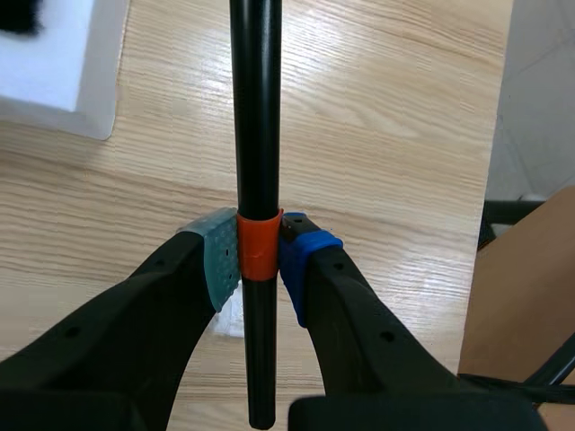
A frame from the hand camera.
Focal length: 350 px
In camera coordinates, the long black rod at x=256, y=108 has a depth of 95mm.
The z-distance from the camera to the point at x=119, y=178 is 255mm.
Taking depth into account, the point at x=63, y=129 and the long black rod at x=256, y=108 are 204mm apart.
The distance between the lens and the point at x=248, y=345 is 133mm.
